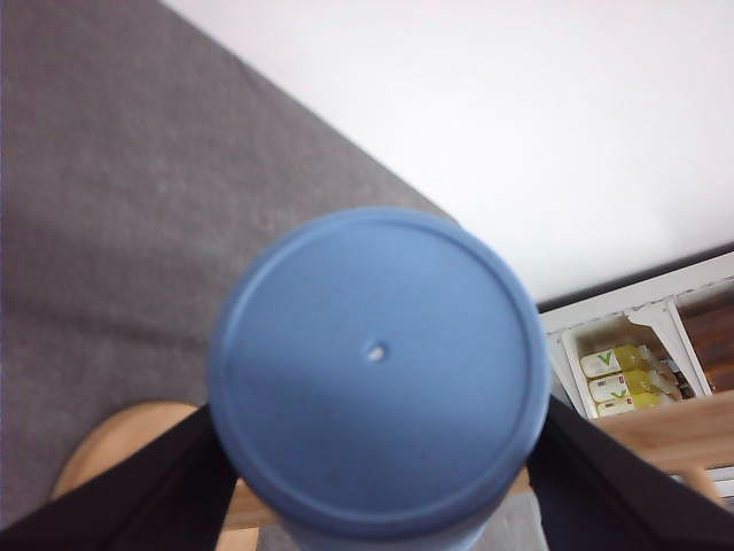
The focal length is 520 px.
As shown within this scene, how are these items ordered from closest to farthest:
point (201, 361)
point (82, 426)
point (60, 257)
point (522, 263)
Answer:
point (82, 426) → point (60, 257) → point (201, 361) → point (522, 263)

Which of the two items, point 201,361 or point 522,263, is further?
point 522,263

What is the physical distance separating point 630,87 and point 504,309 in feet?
2.67

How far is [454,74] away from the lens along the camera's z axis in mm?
693

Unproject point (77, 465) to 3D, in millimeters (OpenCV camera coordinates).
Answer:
(-180, 113, 310)

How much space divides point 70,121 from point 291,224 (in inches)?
9.46

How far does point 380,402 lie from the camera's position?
88 millimetres

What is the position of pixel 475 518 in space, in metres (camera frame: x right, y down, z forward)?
(0.015, 0.040, 0.085)

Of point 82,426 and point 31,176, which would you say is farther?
point 31,176

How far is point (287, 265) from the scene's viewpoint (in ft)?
0.33

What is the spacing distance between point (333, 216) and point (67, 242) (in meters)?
0.33

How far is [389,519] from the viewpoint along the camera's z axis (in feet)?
0.26

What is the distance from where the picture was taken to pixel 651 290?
59.58 inches

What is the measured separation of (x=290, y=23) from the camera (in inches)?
22.80

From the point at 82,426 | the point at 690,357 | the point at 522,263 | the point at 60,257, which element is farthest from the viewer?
the point at 690,357

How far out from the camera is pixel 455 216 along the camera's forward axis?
1061mm

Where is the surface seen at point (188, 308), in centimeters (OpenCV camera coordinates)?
(-15.8, 2.7, 42.8)

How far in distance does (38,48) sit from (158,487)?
435 mm

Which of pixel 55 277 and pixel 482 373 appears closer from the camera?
pixel 482 373

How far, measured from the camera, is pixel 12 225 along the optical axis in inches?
13.14

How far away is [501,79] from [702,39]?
0.897ft

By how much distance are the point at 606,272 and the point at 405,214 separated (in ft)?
4.95

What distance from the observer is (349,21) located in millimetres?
586
